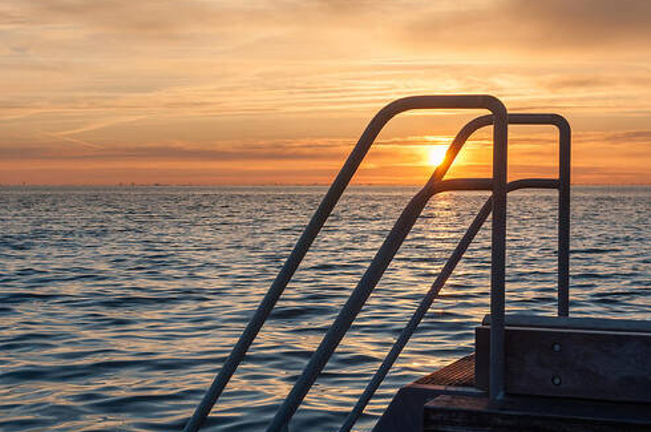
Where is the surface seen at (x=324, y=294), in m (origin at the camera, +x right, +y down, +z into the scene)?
(-0.01, 1.54, 18.09)

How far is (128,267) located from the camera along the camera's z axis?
25369 mm

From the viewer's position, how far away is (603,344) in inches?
98.8

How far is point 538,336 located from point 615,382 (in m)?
0.24

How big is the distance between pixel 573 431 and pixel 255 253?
29.9 m

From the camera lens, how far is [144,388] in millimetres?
9411

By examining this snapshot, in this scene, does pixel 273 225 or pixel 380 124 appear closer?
pixel 380 124

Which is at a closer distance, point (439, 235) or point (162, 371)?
point (162, 371)

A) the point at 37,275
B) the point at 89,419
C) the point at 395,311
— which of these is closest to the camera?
the point at 89,419

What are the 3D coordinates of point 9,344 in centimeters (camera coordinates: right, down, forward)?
(-415, 170, 1219)

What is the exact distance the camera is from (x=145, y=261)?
28025mm

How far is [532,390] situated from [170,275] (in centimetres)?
2075

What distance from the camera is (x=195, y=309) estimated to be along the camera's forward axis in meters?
16.0

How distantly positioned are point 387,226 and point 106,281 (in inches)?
1511

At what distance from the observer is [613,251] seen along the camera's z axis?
32.5 m

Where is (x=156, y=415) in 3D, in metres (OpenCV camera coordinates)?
(-1.53, 1.79, 8.34)

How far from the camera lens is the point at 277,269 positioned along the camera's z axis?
82.2 feet

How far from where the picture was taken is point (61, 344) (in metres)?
12.2

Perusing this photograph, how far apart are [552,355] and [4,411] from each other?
707 centimetres

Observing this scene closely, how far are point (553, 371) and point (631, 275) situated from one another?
21.6 m

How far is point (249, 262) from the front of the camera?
2759 cm

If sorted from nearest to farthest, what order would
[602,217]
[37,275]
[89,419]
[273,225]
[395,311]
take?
[89,419]
[395,311]
[37,275]
[273,225]
[602,217]

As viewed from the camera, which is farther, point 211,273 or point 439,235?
point 439,235
